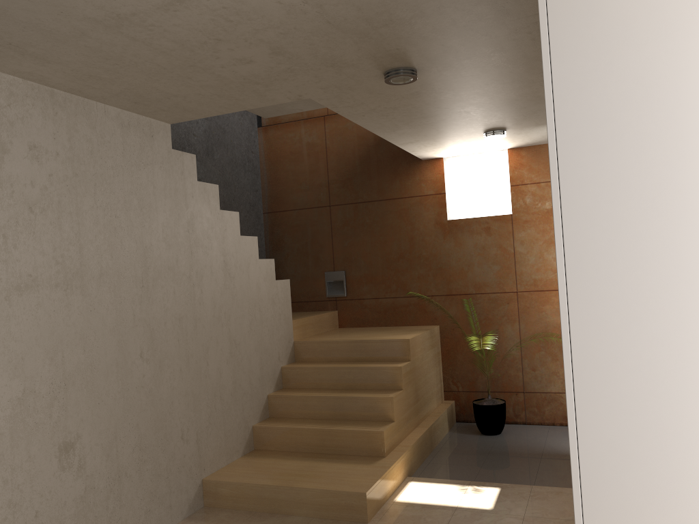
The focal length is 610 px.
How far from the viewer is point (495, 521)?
3.44 m

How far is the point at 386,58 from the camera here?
9.66 ft

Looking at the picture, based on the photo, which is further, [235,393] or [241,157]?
[241,157]

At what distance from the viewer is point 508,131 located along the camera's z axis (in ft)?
15.7

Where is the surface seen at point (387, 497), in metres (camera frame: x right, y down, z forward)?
(0.24, 1.50, 3.86)

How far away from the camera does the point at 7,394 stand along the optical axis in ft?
8.91

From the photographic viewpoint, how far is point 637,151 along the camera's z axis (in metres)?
1.53

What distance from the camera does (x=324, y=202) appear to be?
6245 millimetres

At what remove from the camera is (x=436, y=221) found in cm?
580

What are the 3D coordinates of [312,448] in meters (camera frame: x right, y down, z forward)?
(-0.27, 1.35, 4.39)

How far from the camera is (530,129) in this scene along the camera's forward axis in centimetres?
477

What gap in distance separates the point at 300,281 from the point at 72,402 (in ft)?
11.4

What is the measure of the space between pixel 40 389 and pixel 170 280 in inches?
43.4

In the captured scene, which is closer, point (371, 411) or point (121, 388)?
point (121, 388)

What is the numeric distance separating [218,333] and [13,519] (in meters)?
1.77

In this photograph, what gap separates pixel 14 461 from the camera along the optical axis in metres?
2.73

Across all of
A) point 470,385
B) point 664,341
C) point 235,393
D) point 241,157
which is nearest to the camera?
point 664,341

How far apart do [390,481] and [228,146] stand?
11.8ft

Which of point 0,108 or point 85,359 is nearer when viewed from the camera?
point 0,108

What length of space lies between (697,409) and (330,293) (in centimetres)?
485

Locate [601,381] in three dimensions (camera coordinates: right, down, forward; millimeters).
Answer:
(654, 309, 1569)

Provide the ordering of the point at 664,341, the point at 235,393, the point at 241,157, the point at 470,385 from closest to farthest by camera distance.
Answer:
the point at 664,341, the point at 235,393, the point at 470,385, the point at 241,157

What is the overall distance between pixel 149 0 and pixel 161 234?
181cm
